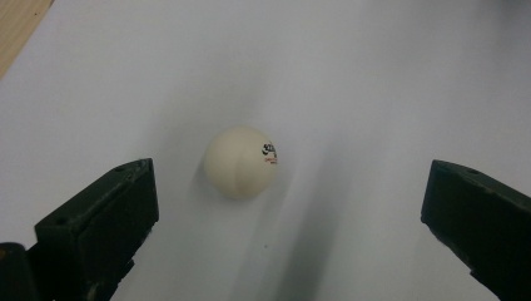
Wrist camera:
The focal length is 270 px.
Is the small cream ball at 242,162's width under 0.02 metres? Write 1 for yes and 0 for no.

0

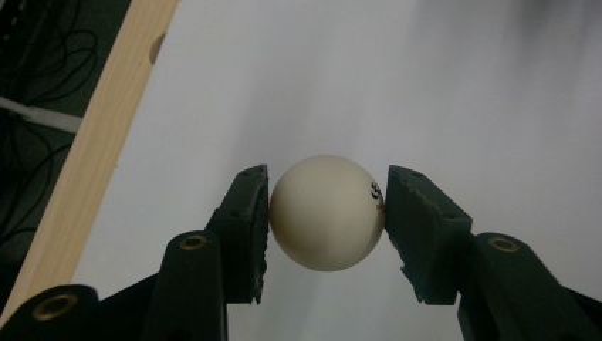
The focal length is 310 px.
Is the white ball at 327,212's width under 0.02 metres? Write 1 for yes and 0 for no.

0

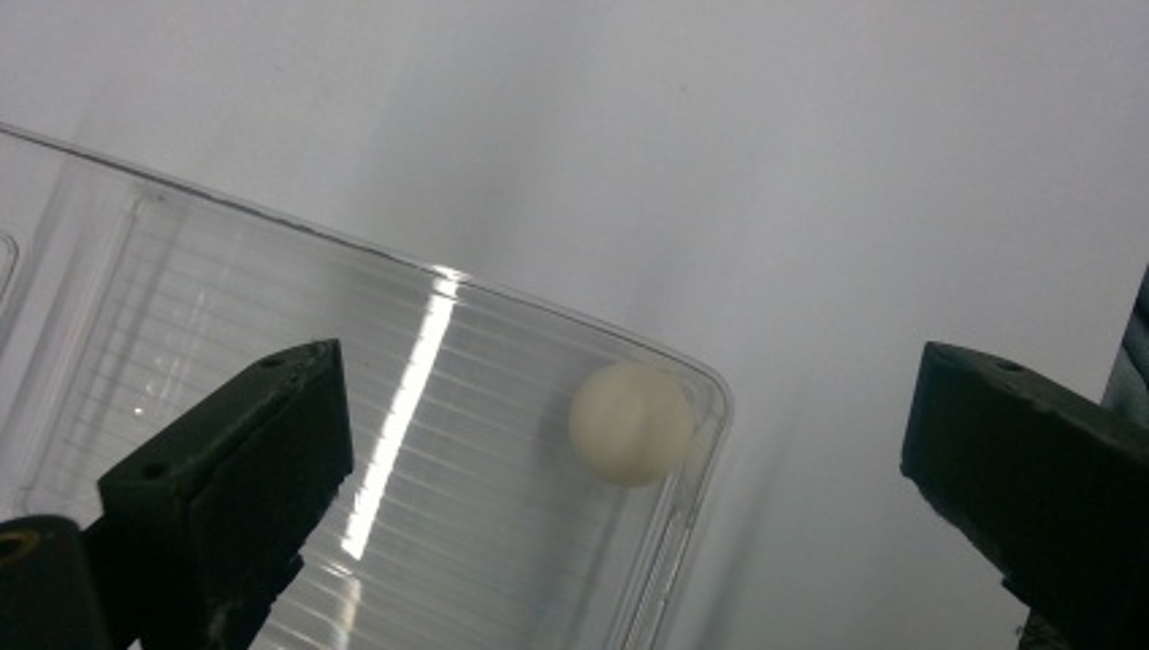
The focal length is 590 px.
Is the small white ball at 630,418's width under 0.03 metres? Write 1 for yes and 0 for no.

0

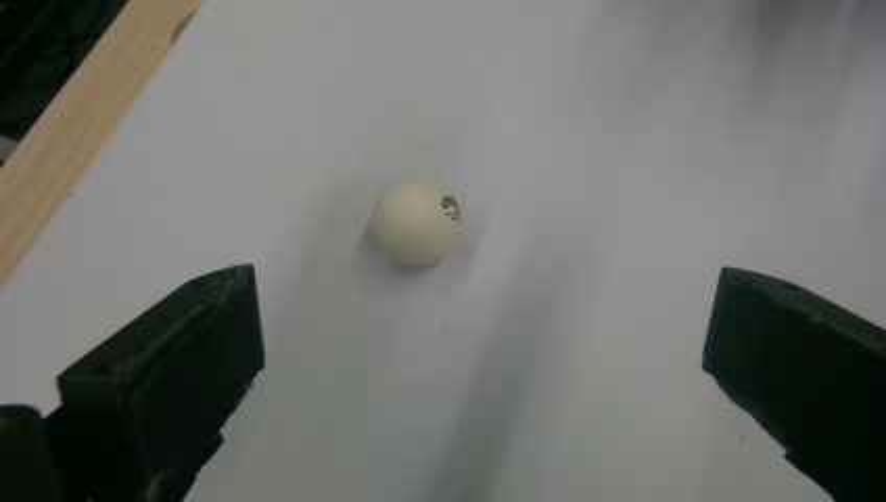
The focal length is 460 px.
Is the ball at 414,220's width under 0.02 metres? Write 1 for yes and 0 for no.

0

